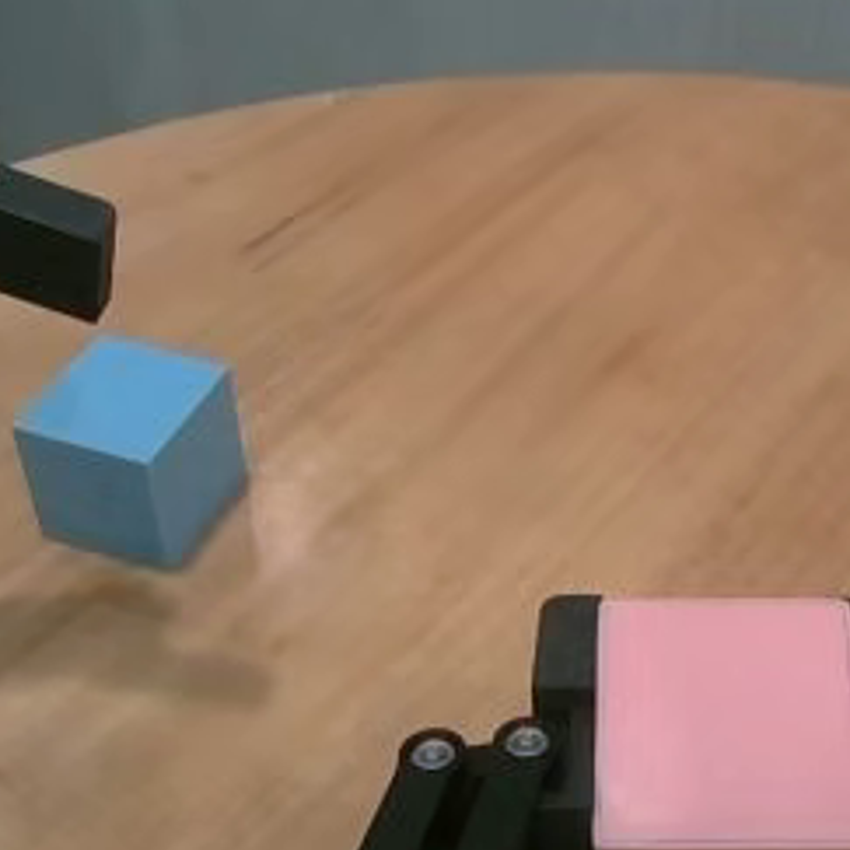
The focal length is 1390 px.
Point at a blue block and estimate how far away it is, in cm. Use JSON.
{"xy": [127, 445], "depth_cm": 25.5}
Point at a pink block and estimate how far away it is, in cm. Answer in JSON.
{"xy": [736, 764], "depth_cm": 14.0}
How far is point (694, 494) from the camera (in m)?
0.296
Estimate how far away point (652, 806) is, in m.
0.137
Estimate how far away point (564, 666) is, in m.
0.151
